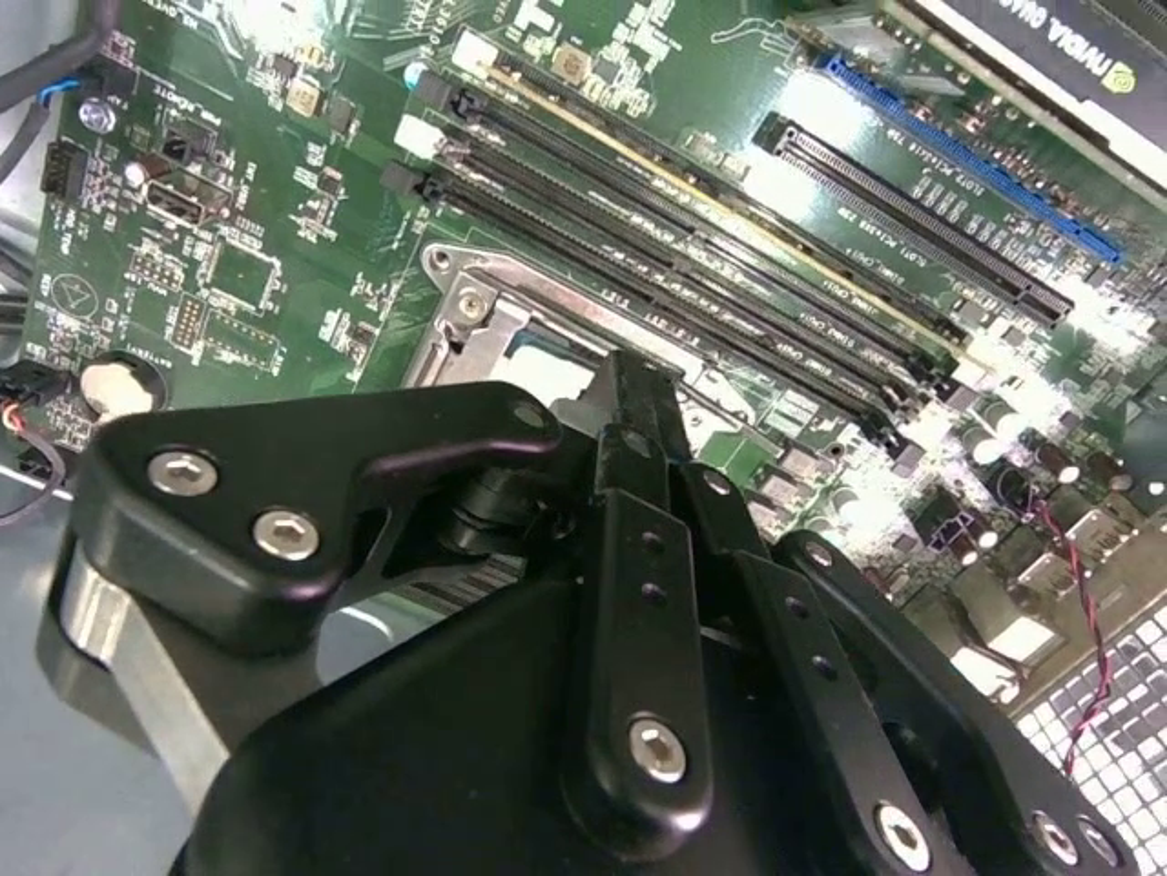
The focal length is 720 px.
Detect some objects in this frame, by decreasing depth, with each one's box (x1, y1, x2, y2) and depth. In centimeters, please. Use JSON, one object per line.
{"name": "black cable", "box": [0, 418, 67, 527], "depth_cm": 21.8}
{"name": "black PCIe slot", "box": [461, 148, 910, 403], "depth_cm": 20.2}
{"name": "black PCIe slot", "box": [478, 104, 921, 370], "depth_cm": 19.4}
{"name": "green motherboard", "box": [24, 0, 1167, 599], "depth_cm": 18.9}
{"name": "red and black wire", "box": [1034, 502, 1114, 777], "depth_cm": 18.2}
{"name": "black PCIe slot", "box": [429, 172, 890, 431], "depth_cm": 18.0}
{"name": "black PCIe slot", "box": [760, 120, 1072, 328], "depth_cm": 17.4}
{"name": "black cable", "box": [0, 0, 120, 111], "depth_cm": 14.8}

